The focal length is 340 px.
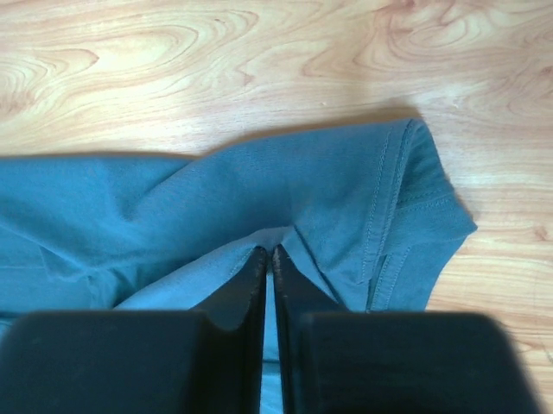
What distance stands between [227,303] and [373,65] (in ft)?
0.41

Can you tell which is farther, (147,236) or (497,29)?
(147,236)

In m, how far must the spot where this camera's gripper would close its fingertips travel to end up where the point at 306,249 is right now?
0.04

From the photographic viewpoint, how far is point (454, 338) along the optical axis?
0.03 m

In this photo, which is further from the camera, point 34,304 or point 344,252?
point 34,304

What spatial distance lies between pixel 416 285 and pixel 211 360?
0.18 metres

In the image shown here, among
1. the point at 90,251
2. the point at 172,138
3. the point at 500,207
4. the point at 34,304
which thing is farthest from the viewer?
the point at 34,304

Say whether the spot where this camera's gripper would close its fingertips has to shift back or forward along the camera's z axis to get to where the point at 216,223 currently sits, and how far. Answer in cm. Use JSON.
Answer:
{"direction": "forward", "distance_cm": 5.2}

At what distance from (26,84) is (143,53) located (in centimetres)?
8.7

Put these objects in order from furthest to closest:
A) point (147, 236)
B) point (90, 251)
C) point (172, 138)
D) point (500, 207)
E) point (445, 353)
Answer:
point (90, 251) → point (147, 236) → point (172, 138) → point (500, 207) → point (445, 353)

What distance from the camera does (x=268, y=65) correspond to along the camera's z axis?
163 mm

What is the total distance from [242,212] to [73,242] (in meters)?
0.14

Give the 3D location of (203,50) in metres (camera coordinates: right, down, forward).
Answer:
(-0.035, -0.078, 0.167)

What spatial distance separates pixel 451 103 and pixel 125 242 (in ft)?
0.70

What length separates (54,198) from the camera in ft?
0.77

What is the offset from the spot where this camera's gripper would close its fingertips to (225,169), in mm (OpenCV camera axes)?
(-24, -40, 30)

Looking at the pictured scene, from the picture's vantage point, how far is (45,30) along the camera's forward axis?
0.18 meters

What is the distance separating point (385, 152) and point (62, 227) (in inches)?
9.00

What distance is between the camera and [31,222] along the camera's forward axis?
245mm

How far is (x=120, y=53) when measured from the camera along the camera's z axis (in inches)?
7.03

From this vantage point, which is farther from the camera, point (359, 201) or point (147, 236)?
point (147, 236)

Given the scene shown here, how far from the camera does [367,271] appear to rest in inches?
7.09

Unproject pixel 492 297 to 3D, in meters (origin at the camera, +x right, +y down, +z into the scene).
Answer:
(0.127, 0.053, 0.191)

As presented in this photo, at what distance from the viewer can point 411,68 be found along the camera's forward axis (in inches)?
5.86

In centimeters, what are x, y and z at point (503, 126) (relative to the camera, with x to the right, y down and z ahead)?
(10.5, -3.6, 15.0)

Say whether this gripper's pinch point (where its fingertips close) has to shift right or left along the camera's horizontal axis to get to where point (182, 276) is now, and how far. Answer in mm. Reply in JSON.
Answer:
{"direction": "left", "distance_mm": 55}

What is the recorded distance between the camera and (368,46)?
149 millimetres
